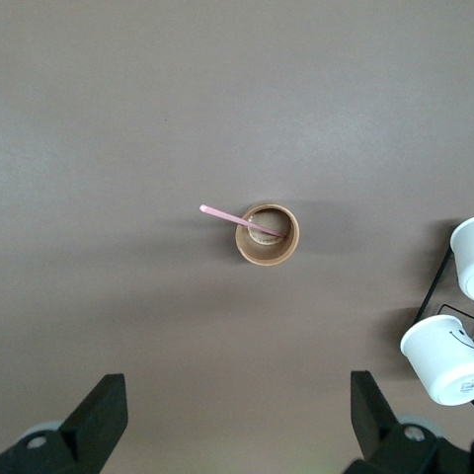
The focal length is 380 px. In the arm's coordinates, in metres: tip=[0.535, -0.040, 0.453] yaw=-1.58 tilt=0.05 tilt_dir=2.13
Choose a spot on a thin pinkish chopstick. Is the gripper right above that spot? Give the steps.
Thin pinkish chopstick: pixel (250, 224)
Spot straight below the gripper: (266, 237)
Error right in the picture: about -0.017 m
Error up in the picture: about 0.031 m
Picture right, in the arm's axes = (cos(yaw), sin(yaw)) = (cos(-1.58), sin(-1.58)) = (-0.009, -1.000)
Picture up, in the arm's axes = (-sin(yaw), cos(yaw)) = (1.000, -0.009)
Move = error right * picture right + error up * picture up = -0.017 * (-0.009, -1.000) + 0.031 * (1.000, -0.009) = (0.031, 0.017) m
Goal = tip + move = (0.535, -0.040) + (0.031, 0.017) = (0.566, -0.023) m
Distance to move = sqrt(0.031^2 + 0.017^2) = 0.035 m
Lined up (within 0.02 m)? 0.035 >= 0.02, so no
